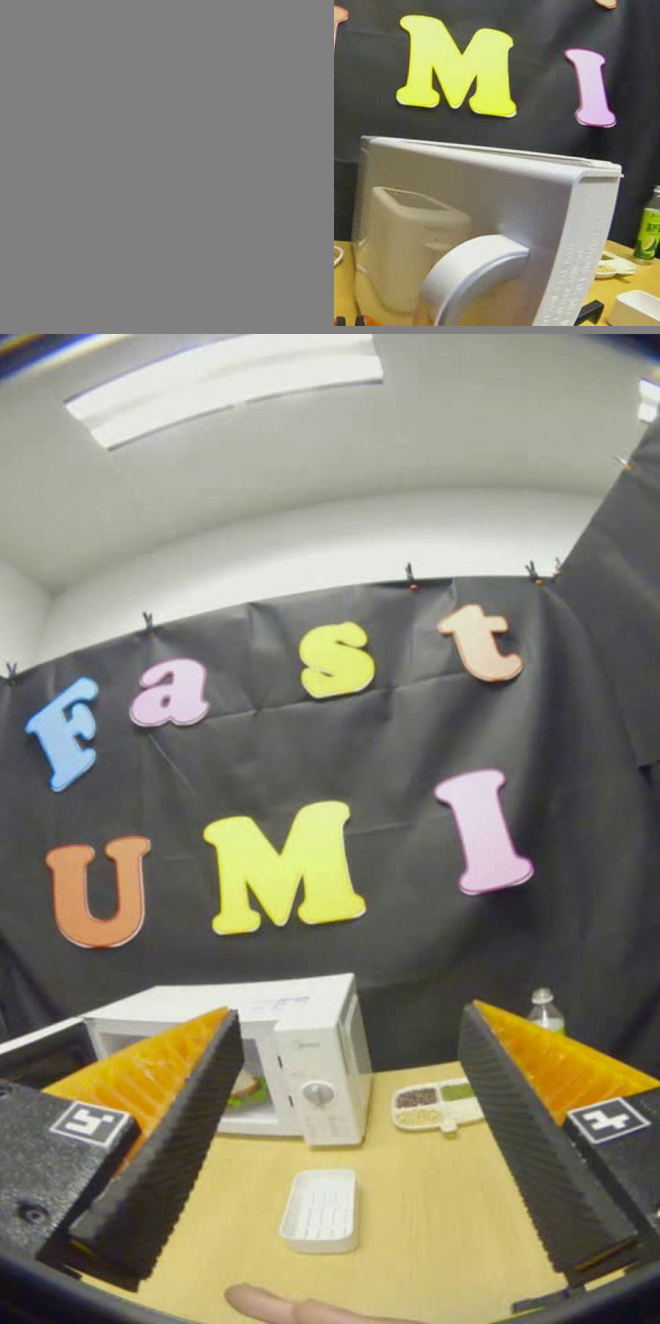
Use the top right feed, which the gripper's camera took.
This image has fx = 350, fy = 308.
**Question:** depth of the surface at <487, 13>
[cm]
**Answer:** 92.9 cm

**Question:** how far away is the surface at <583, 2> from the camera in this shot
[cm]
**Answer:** 107.7 cm

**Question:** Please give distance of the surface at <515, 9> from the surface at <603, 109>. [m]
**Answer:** 0.437 m

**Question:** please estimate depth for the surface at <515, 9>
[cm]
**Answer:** 97.7 cm

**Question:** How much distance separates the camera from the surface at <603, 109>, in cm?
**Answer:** 106.8 cm

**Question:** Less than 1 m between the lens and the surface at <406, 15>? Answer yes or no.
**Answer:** Yes

